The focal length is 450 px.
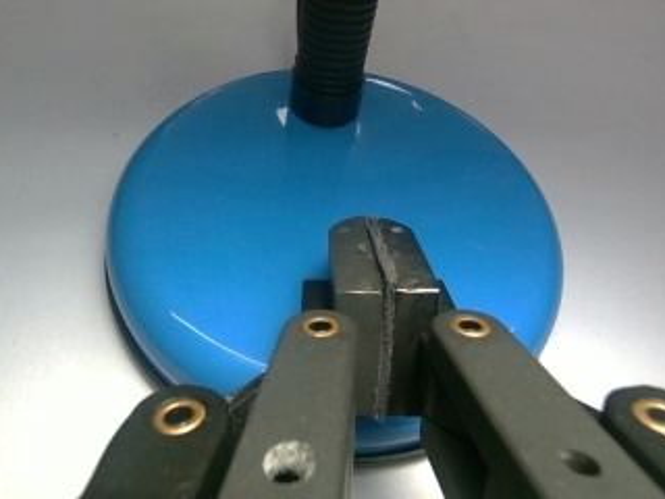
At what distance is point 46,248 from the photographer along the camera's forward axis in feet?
0.456

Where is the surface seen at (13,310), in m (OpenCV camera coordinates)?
(-0.092, 0.018, 0.125)

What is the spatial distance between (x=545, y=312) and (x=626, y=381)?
0.136 feet

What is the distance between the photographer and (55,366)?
11.8 centimetres

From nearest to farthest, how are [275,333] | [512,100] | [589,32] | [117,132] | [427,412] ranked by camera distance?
[427,412], [275,333], [117,132], [512,100], [589,32]

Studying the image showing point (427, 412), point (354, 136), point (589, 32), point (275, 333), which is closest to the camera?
point (427, 412)

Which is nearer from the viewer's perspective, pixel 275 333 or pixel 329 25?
pixel 275 333

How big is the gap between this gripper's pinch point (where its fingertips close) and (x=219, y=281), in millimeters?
36

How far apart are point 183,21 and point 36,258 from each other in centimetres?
15.2

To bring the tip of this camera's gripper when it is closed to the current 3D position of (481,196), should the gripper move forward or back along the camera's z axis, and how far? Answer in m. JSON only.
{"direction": "forward", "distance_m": 0.030}

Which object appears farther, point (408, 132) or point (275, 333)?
point (408, 132)

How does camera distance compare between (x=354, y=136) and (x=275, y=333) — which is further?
(x=354, y=136)

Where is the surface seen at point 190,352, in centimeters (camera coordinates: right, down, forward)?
(-3.4, 2.4, 10.5)

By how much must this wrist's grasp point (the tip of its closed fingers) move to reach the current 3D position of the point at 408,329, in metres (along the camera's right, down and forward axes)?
(0.006, 0.008, -0.034)

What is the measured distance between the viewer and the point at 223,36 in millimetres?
224

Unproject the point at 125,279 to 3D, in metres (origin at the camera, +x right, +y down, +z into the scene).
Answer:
(-0.054, 0.008, 0.115)

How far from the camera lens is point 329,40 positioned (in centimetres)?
13.3

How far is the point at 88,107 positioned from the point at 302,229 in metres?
0.120

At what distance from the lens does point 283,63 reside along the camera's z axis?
0.708 ft

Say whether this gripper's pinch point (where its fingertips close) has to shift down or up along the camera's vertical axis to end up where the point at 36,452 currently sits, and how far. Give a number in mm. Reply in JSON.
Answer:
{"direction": "down", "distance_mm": 42}

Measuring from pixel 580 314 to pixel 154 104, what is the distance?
7.14 inches

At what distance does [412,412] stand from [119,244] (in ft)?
0.285

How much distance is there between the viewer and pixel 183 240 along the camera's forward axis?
4.70 inches

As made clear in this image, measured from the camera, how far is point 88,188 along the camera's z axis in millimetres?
156

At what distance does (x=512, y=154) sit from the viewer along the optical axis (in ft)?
0.518

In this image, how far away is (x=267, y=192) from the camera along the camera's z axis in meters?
0.132

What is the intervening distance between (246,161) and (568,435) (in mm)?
113
